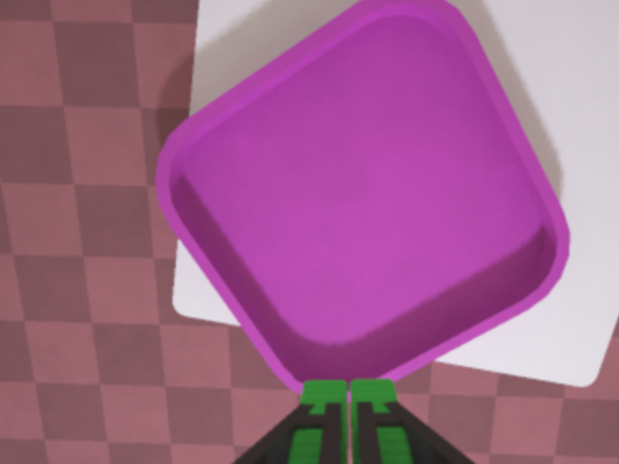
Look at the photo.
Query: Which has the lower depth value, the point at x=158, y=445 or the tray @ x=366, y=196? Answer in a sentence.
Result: In the comparison between the point at x=158, y=445 and the tray @ x=366, y=196, the closer to the camera is the tray @ x=366, y=196.
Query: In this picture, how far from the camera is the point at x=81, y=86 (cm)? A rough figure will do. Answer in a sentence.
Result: From the lens, the point at x=81, y=86 is about 25 centimetres away.
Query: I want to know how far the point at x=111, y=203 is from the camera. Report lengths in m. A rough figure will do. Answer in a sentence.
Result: The range from the camera to the point at x=111, y=203 is 0.26 metres.
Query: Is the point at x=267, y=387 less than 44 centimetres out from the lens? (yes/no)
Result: yes
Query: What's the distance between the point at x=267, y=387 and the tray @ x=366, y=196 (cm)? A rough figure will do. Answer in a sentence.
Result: The vector from the point at x=267, y=387 to the tray @ x=366, y=196 has a length of 14 centimetres.
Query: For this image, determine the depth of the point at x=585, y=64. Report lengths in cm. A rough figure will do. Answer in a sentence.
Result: The point at x=585, y=64 has a depth from the camera of 22 centimetres.
